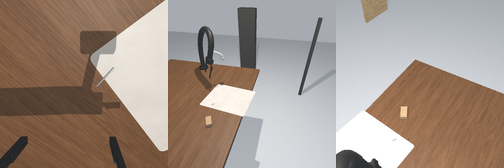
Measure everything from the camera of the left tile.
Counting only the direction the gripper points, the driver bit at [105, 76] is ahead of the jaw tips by 0.086 m.
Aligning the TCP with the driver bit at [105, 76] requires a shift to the right.
